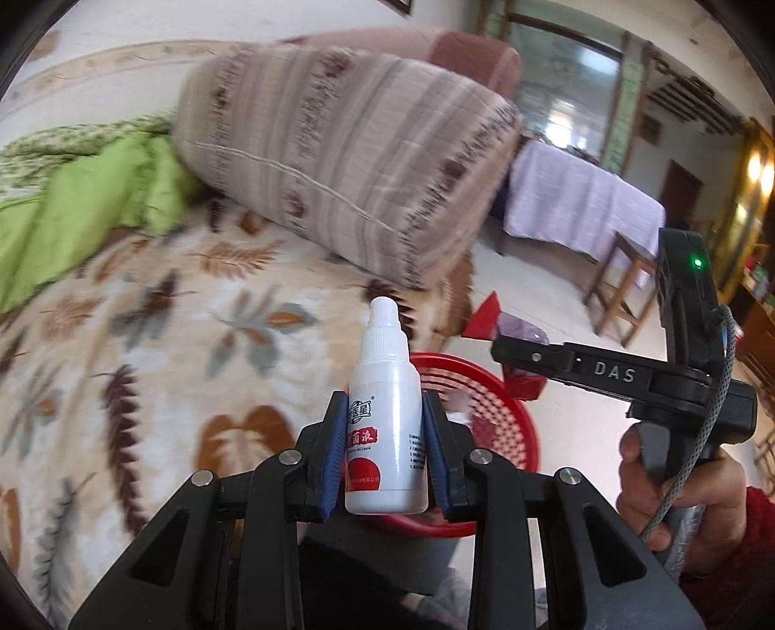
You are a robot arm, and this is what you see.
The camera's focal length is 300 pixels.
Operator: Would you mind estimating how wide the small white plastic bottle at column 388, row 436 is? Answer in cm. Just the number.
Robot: 2.7
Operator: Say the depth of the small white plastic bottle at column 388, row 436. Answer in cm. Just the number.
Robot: 9.7
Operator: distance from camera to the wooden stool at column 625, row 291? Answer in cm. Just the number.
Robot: 111.9
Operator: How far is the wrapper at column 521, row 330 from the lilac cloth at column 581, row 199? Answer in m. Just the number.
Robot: 1.705
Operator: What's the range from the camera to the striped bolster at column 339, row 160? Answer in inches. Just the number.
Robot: 15.2
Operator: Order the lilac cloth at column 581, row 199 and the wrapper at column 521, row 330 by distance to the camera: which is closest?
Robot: wrapper
